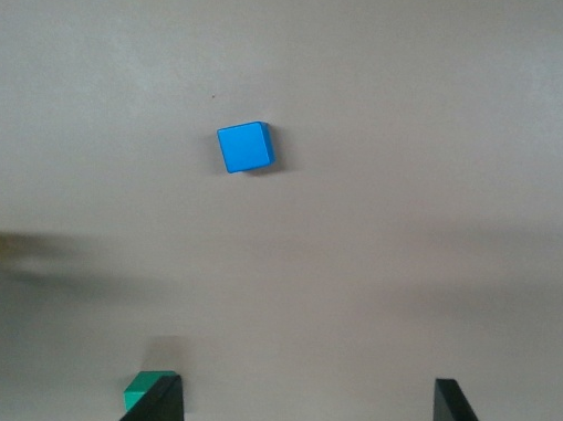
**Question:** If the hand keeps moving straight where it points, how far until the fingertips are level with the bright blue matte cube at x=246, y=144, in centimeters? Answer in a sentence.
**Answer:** Only counting the approach direction, the bright blue matte cube at x=246, y=144 is forward of the fingertip plane by 32.7 cm.

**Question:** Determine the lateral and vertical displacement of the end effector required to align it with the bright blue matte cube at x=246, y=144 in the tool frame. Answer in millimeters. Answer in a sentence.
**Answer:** It's 91 mm left and 122 mm up in the gripper's frame.

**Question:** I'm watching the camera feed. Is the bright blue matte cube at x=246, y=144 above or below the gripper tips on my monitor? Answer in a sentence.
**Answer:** In the image, the bright blue matte cube at x=246, y=144 is above the gripper tips.

